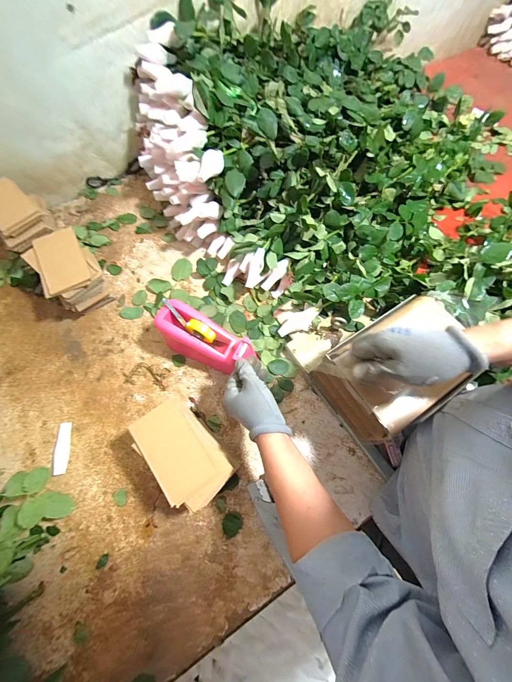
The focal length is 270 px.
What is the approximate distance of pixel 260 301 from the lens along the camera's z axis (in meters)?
0.633

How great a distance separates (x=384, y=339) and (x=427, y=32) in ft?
4.233

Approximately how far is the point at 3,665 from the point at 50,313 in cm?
58.1

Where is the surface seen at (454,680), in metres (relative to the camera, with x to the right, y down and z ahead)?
(0.128, 0.219, 0.175)

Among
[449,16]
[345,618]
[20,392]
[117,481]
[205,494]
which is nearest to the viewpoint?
[345,618]

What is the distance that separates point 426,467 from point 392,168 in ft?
2.178

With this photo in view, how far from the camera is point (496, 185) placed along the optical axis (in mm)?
791

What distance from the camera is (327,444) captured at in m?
0.526

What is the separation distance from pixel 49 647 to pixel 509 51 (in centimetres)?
214.1

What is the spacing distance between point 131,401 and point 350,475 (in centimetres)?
44.8

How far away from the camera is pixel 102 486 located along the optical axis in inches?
19.36

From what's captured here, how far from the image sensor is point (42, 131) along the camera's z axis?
595mm

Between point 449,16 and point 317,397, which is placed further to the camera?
point 449,16

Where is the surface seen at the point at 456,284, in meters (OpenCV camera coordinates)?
(0.362, -0.101, 0.490)

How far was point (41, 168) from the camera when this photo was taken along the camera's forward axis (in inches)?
25.56

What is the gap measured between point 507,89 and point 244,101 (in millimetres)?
1130

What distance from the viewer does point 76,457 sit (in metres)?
0.509

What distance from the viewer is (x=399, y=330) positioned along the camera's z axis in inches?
12.68

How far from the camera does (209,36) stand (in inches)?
23.30

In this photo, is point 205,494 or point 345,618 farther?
point 205,494

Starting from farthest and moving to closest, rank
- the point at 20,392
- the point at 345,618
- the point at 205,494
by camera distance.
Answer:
the point at 20,392, the point at 205,494, the point at 345,618

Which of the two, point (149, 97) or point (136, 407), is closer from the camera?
point (136, 407)

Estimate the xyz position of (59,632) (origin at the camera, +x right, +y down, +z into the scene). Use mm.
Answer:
(-304, 450, 419)
